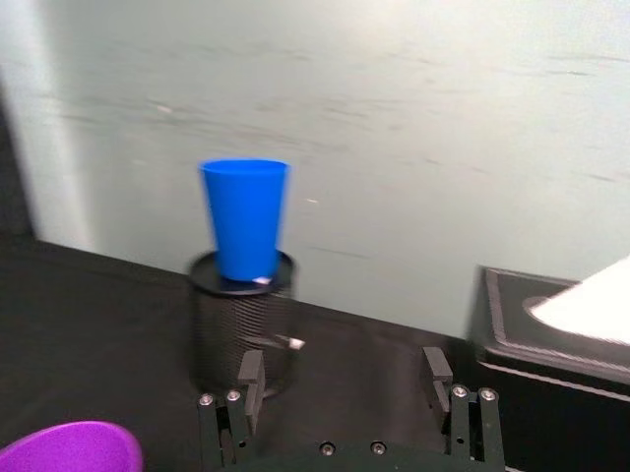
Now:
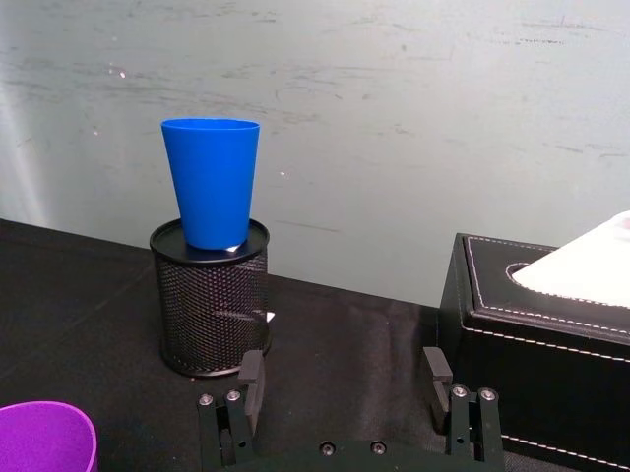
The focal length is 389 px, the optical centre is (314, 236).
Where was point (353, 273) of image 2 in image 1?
[381, 299]
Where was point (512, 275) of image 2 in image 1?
[532, 311]
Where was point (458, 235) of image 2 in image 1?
[479, 267]
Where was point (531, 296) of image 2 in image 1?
[553, 334]
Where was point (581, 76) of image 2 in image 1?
[611, 106]
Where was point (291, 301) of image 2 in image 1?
[318, 329]
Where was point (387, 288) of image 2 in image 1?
[415, 315]
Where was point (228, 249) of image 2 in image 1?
[258, 280]
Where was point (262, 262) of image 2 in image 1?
[288, 292]
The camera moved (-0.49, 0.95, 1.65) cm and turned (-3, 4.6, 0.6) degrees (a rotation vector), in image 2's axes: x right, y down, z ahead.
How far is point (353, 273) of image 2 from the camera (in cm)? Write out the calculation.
In image 1: (381, 299)
Lens distortion: small
Corrected for the turn = (381, 299) rotated by (3, -4.6, -0.6) degrees = (349, 277)
Shift in x = 349 − 353 = -4 px, too small to triangulate
Depth by eye ≈ 70.7 cm
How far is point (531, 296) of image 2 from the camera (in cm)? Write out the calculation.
In image 1: (553, 334)
Lens distortion: small
Corrected for the turn = (553, 334) rotated by (3, -4.6, -0.6) degrees = (510, 307)
Shift in x = 510 − 531 = -21 px
Pixels from centre = 510 − 314 = 196 px
Depth = (focal length × move right − pixels from centre × move ahead) ÷ shift = (389 × (-0.49) − 196 × 1.65) ÷ (-21) = (-190.61 − 323.4) ÷ (-21) = -514.01 ÷ (-21) = 24.5 cm
